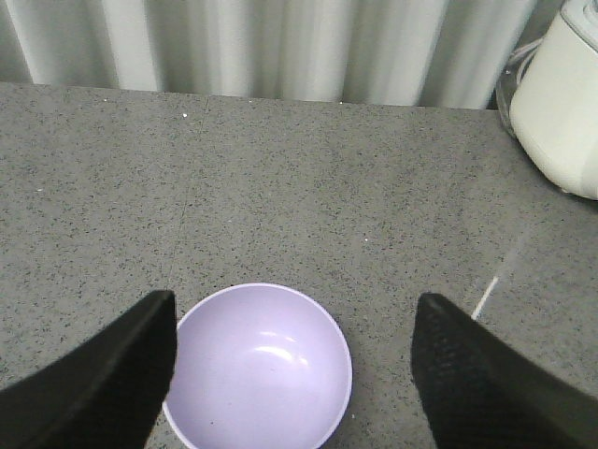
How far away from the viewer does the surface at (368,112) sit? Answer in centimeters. ~65.9 centimeters.
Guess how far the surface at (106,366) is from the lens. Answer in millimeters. ~81 millimeters.
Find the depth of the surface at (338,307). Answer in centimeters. ~43.3 centimeters.
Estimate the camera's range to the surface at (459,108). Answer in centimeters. ~70.0 centimeters.
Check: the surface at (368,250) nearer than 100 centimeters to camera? Yes.
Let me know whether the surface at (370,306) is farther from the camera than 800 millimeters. No.
